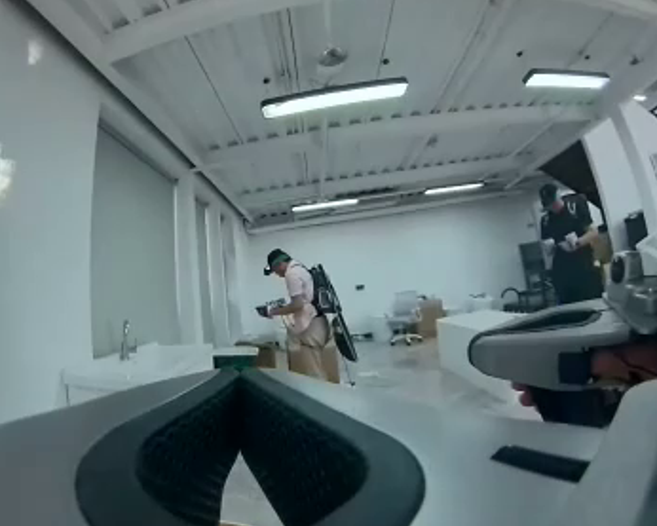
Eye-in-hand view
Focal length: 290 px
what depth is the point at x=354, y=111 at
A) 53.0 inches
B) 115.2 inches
B
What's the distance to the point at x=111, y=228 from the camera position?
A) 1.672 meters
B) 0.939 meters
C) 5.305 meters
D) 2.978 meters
A
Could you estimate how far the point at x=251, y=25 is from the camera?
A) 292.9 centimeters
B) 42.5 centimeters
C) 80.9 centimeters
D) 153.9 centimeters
D
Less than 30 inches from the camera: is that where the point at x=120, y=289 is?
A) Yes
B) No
B
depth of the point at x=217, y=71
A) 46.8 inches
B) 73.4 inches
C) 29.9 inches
B
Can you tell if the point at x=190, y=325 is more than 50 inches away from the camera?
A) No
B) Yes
B
